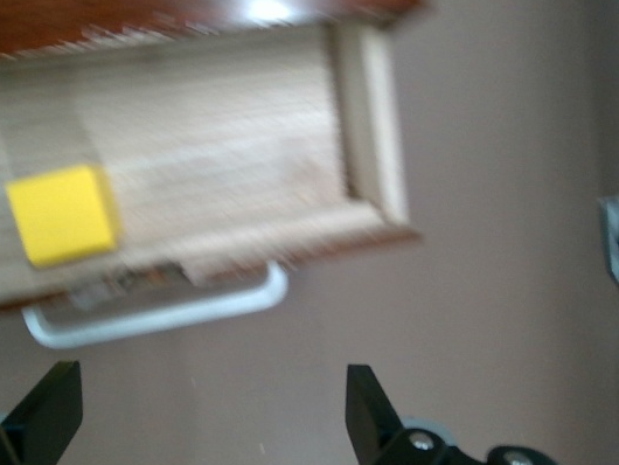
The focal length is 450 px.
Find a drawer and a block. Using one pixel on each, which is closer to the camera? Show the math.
Drawer: at (199, 151), depth ≈ 32.0 cm
Block: at (62, 215), depth ≈ 26.8 cm
Compare the depths: 26.8 < 32.0
Closer: block
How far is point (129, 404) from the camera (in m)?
0.45
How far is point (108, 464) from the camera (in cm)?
44.6
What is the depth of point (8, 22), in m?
0.22
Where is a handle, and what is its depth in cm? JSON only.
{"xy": [166, 316], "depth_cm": 29.3}
